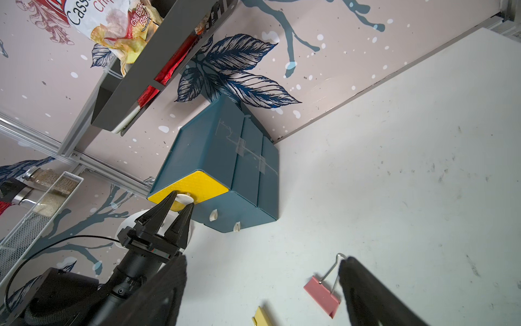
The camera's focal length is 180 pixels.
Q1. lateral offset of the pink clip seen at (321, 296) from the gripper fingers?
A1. The horizontal offset in the image from the tool tip to the pink clip seen at (321, 296) is 0.094 m to the right.

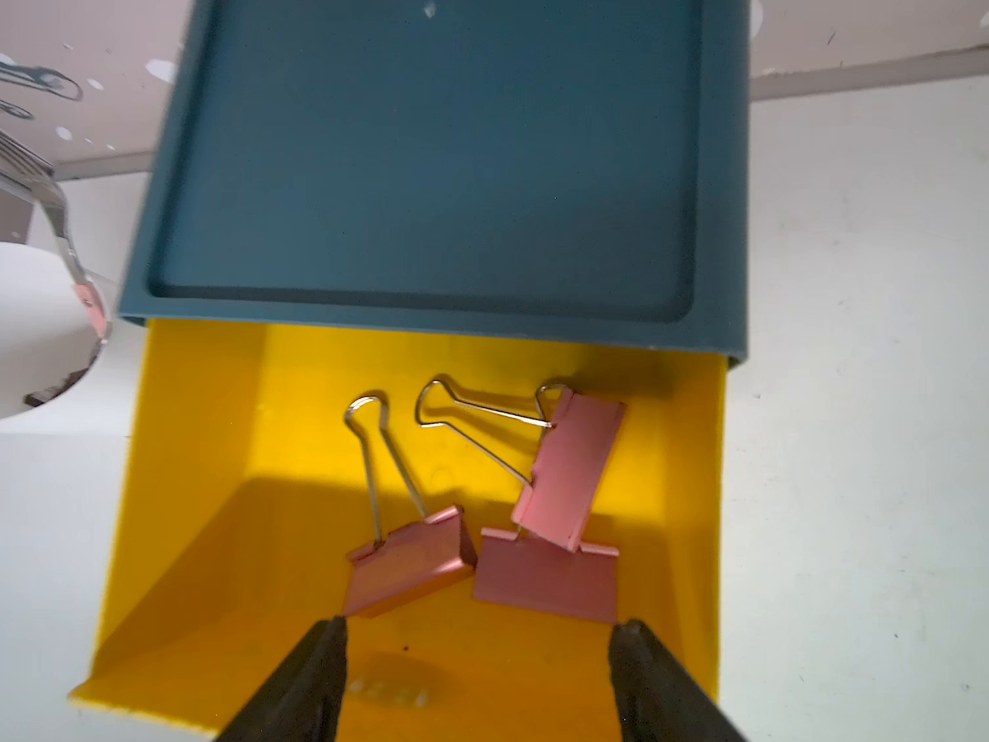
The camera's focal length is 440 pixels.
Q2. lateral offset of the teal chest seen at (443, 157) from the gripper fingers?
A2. The horizontal offset in the image from the tool tip to the teal chest seen at (443, 157) is 0.011 m to the left.

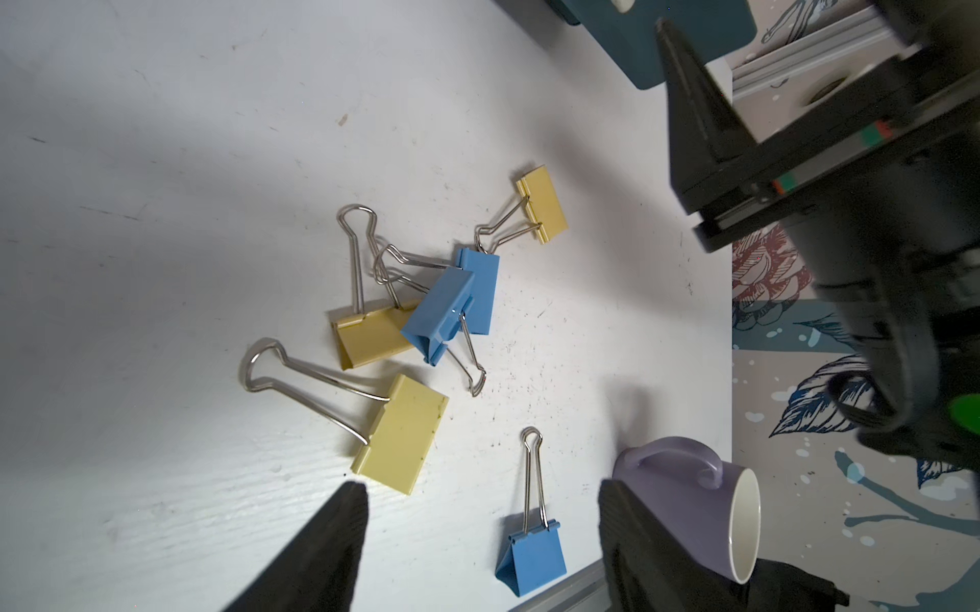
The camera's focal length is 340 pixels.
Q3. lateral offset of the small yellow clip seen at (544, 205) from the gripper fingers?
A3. The horizontal offset in the image from the tool tip to the small yellow clip seen at (544, 205) is 0.048 m to the right.

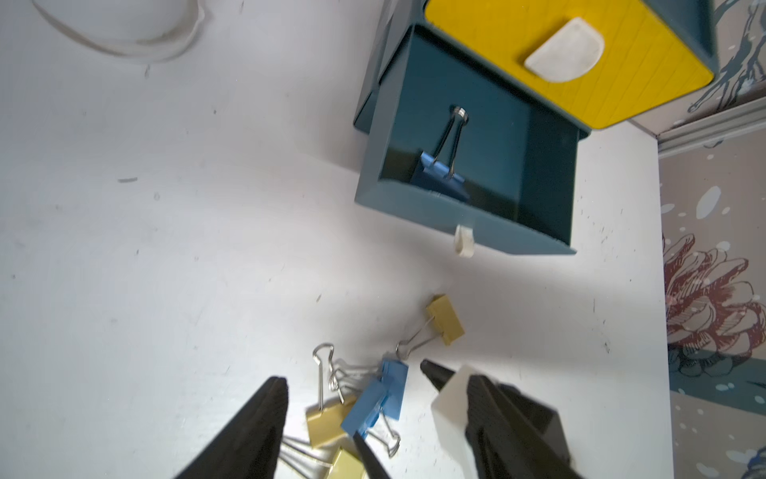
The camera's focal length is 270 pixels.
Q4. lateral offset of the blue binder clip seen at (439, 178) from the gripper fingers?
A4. The horizontal offset in the image from the tool tip to the blue binder clip seen at (439, 178) is 0.053 m to the right.

